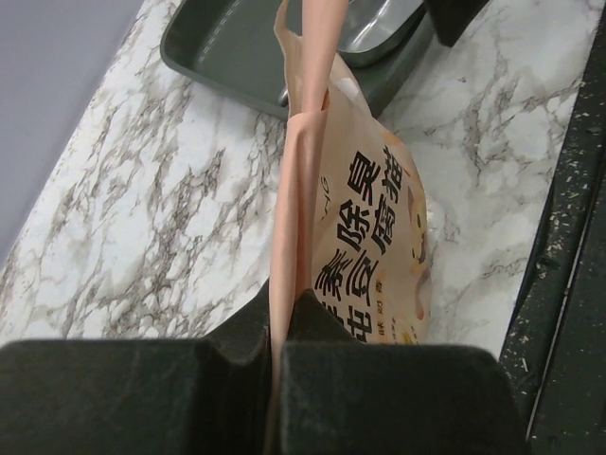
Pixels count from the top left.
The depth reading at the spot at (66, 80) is 61.7 cm.
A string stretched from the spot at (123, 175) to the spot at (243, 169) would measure 21.2 cm.
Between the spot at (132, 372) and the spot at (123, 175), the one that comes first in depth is the spot at (132, 372).
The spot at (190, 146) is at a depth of 52.3 cm.
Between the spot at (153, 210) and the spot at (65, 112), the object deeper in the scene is the spot at (65, 112).
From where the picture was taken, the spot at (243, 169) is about 47.6 cm away.
